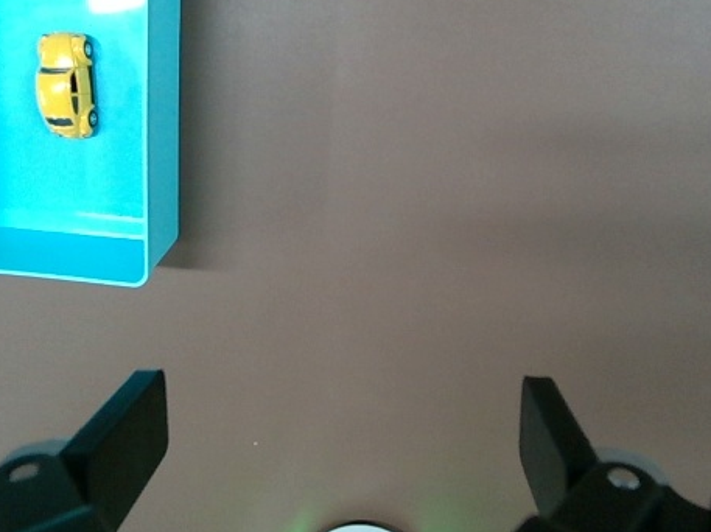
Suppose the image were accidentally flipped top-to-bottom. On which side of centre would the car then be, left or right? left
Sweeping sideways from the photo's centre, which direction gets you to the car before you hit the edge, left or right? left
